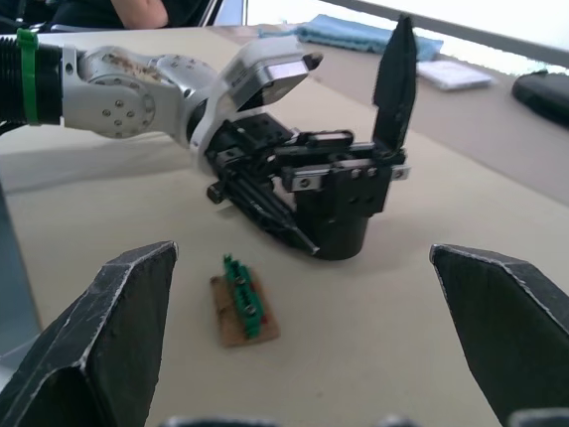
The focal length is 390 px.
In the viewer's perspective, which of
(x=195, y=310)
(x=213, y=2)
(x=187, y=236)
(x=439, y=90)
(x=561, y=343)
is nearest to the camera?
(x=561, y=343)

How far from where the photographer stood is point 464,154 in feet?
1.305

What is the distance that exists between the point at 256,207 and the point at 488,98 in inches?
18.77

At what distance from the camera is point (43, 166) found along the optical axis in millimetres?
305

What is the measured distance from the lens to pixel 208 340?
0.634 feet

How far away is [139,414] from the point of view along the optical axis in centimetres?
7.3

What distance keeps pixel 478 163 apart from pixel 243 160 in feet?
0.831

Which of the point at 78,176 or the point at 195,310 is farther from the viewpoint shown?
the point at 78,176

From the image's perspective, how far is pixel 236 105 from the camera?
9.99 inches

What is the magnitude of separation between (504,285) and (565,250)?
0.258 m

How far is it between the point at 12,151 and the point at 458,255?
0.353m

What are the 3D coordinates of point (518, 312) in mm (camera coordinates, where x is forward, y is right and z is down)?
(72, 43, 18)

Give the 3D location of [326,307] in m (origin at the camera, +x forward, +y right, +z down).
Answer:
(0.217, 0.023, 0.052)

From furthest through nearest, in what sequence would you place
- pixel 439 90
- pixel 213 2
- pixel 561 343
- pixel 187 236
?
pixel 213 2
pixel 439 90
pixel 187 236
pixel 561 343

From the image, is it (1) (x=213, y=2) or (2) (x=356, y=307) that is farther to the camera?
(1) (x=213, y=2)

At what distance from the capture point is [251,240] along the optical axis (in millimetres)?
257

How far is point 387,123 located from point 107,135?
0.675 feet

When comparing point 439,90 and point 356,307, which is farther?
point 439,90

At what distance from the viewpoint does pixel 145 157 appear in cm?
33.2

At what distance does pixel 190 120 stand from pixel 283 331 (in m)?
0.173

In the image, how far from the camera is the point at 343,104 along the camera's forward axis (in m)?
0.480

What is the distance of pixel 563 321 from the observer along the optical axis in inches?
2.50

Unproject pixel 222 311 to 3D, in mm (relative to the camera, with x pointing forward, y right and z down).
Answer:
(206, -32, 51)
